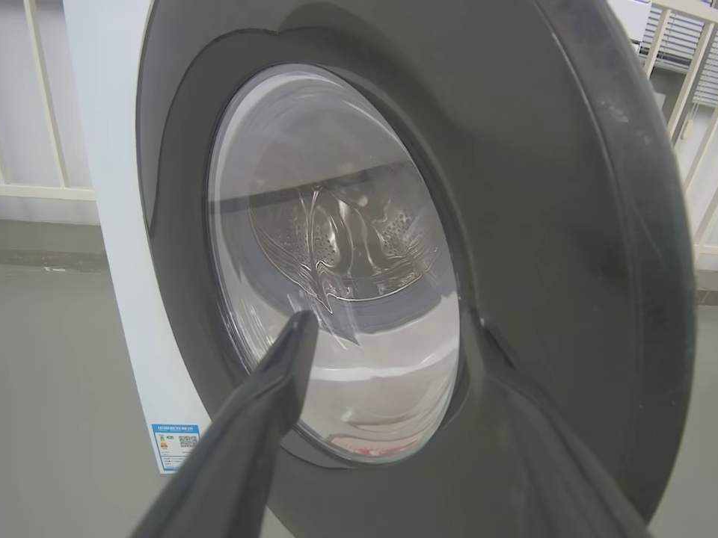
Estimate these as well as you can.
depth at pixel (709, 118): 1.37 m
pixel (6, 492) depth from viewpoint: 0.60 m
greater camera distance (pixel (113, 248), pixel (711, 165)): Pixel (711, 165)
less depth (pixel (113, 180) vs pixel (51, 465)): Pixel (113, 180)
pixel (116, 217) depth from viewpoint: 0.45 m
